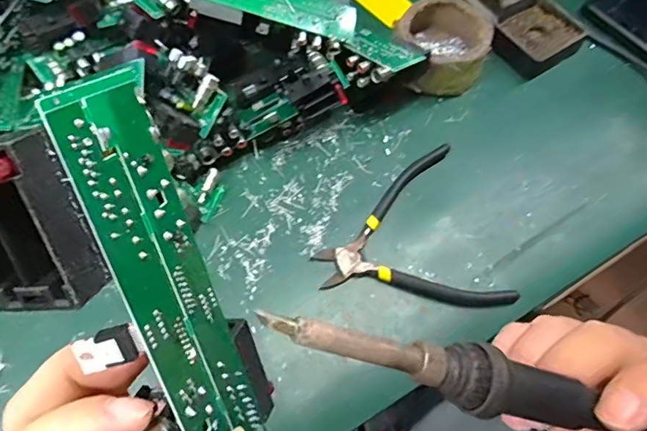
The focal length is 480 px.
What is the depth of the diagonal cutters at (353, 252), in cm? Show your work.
Edge pixels: (310, 257), (519, 296)
True size: about 17.0 cm
Size in the image = sqrt((519 - 310)^2 + (296 - 257)^2) = 213 px
Distance = focal length * true size / size in the image = 480 * 17.0 / 213 = 38.3 cm
